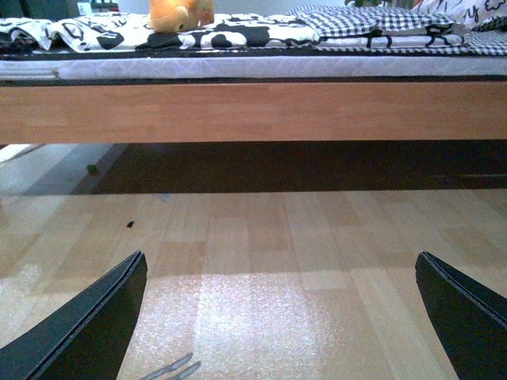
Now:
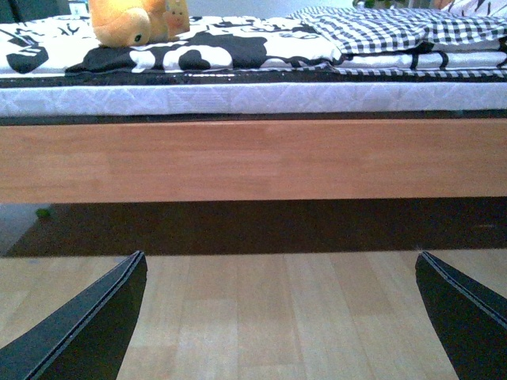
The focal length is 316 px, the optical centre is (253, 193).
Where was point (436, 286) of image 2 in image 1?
on the gripper
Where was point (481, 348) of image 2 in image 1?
on the gripper
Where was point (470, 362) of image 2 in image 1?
on the gripper
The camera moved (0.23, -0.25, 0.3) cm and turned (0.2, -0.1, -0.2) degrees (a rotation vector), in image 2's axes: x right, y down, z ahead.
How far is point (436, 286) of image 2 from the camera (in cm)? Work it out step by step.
In image 1: it moves with the camera, so can't triangulate
Estimated depth ≈ 8.6 cm
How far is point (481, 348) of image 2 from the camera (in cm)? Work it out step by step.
In image 1: it moves with the camera, so can't triangulate
Estimated depth ≈ 7.2 cm
